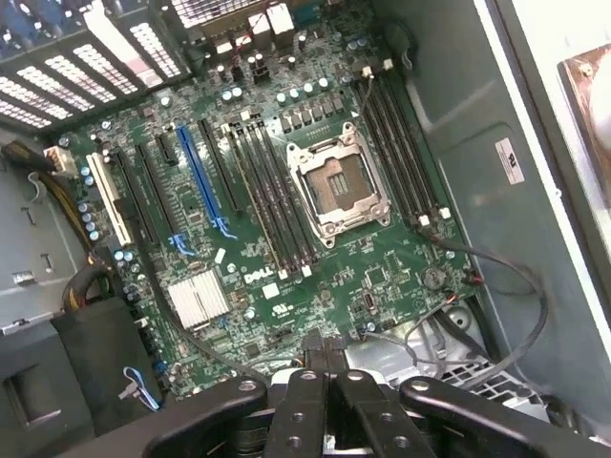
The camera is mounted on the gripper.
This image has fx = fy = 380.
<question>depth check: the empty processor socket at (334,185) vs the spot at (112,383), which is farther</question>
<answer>The empty processor socket at (334,185)</answer>
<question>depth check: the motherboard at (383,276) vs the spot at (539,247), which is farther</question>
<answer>The motherboard at (383,276)</answer>
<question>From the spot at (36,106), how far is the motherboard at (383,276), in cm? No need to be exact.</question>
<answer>Approximately 33 centimeters</answer>
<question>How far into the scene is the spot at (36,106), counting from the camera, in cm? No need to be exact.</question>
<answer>Approximately 30 centimeters</answer>
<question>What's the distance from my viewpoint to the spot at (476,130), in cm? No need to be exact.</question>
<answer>Approximately 27 centimeters</answer>
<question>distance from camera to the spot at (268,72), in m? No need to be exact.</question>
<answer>Approximately 0.34 meters</answer>
